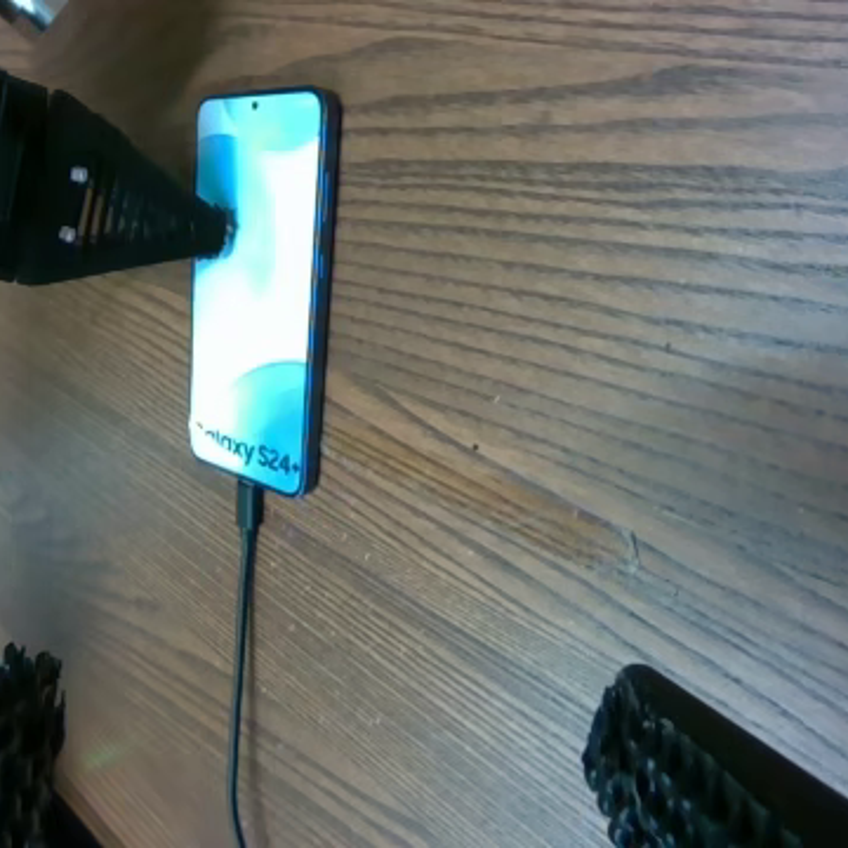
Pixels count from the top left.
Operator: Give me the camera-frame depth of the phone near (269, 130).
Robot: The camera is 29.5 centimetres from the phone near (269, 130).
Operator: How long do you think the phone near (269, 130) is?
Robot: Maybe 15.5 centimetres.
